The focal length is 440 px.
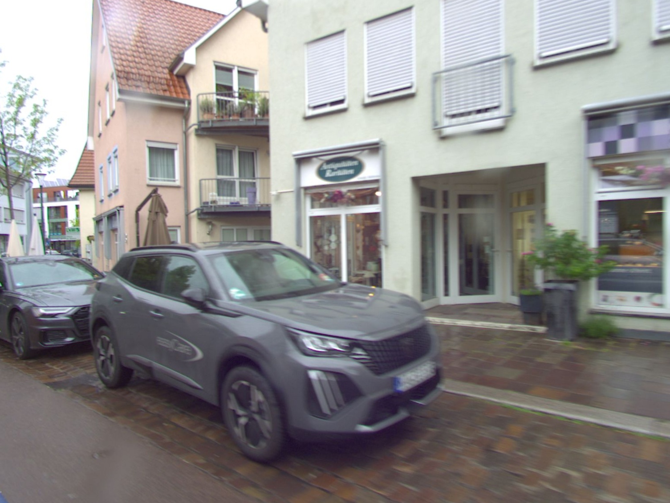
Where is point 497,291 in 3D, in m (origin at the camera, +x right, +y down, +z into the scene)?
(3.40, 0.81, 9.47)

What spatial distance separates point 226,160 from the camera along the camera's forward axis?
15.9 metres

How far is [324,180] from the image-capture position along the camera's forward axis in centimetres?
843

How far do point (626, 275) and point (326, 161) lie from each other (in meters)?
5.02

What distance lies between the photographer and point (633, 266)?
238 inches

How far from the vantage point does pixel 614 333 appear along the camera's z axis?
19.8 feet

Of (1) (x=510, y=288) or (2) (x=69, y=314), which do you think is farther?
(1) (x=510, y=288)

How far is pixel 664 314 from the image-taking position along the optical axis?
5.81 meters

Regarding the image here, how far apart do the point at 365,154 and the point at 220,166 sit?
357 inches

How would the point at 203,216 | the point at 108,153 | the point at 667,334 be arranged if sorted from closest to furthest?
the point at 667,334 < the point at 203,216 < the point at 108,153

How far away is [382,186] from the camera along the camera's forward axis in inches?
302

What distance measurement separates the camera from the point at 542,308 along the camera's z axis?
21.9ft

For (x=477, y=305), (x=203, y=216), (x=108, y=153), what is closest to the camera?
(x=477, y=305)

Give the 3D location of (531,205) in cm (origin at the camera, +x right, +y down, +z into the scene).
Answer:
(359, -83, 828)

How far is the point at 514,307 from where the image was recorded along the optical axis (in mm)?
8634

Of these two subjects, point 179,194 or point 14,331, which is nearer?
point 14,331

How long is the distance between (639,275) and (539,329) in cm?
141

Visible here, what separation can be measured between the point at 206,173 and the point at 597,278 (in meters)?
12.3

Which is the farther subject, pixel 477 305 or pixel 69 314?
pixel 477 305

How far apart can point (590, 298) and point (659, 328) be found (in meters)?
0.81

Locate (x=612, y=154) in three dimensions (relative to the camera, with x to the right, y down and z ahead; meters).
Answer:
(3.68, -1.25, 6.04)

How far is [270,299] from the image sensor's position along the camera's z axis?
5.16 metres

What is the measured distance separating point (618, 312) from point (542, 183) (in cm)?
270
